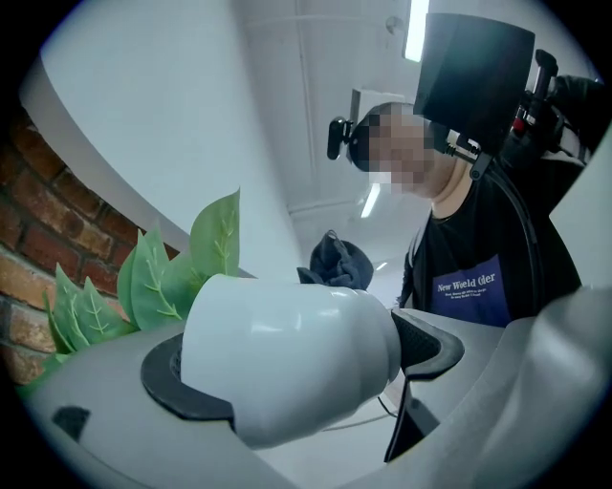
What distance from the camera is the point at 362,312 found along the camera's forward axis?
7.6 cm

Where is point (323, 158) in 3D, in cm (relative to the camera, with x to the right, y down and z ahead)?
(20.5, -130.8, 200.2)

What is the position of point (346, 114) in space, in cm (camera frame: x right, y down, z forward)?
(47.1, -168.6, 147.2)

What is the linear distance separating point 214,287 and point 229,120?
799mm

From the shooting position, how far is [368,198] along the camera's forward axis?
2.517 meters

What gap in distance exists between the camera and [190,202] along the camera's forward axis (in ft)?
0.917

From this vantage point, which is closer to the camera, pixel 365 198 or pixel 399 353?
pixel 399 353

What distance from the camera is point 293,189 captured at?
7.918 ft

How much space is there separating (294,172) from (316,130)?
0.704 metres

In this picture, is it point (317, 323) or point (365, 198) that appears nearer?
point (317, 323)

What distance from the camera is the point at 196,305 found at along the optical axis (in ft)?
0.204

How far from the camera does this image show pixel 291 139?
1639 mm

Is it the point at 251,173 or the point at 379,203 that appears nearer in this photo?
the point at 251,173

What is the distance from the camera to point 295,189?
7.933ft

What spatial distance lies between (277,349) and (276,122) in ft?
6.707

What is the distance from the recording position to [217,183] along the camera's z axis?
1.330ft

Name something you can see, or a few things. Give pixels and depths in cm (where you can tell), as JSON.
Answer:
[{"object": "black shirt", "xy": [478, 277]}, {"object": "flower pot", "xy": [287, 359], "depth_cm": 5.2}]

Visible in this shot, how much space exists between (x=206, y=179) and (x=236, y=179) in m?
0.241
